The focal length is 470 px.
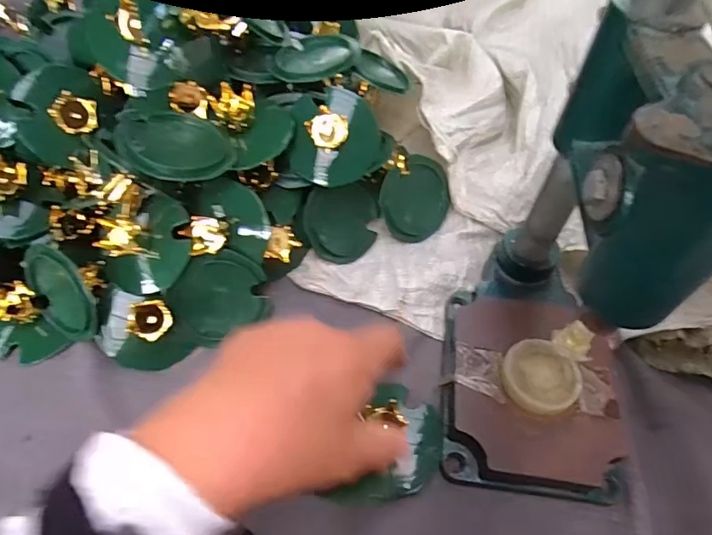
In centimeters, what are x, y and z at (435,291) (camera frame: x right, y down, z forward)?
(6.7, 2.0, 39.8)

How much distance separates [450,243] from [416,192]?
55mm

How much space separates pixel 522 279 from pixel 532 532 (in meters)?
0.181

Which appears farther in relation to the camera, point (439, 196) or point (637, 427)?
point (439, 196)

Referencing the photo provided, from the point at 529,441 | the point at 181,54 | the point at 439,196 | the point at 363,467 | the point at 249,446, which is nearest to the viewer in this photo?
the point at 249,446

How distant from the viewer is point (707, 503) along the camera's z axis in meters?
0.303

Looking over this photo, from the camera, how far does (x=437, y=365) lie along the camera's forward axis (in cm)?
36.9

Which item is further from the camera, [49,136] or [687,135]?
[49,136]

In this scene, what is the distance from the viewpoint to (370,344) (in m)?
0.238

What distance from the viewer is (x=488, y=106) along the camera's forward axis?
1.595 ft

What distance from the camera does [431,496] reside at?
1.024ft

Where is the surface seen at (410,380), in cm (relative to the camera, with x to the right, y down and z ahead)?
(4.0, 8.4, 35.4)

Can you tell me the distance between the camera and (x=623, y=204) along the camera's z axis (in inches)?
7.80

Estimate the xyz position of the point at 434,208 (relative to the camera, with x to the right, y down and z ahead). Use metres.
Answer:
(0.073, -0.055, 0.438)

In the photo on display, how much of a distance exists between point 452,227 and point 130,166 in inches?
10.71

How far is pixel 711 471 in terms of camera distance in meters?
0.316

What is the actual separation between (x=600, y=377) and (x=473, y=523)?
0.439 ft

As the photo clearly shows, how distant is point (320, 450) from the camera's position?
20.4cm

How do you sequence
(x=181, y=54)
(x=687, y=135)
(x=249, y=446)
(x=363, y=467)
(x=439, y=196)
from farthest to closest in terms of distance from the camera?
(x=439, y=196) → (x=181, y=54) → (x=363, y=467) → (x=249, y=446) → (x=687, y=135)

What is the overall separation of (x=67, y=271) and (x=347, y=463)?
0.236m

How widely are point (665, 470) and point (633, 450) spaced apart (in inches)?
0.83

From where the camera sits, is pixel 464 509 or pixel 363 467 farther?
pixel 464 509

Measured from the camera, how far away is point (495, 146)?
1.633 feet
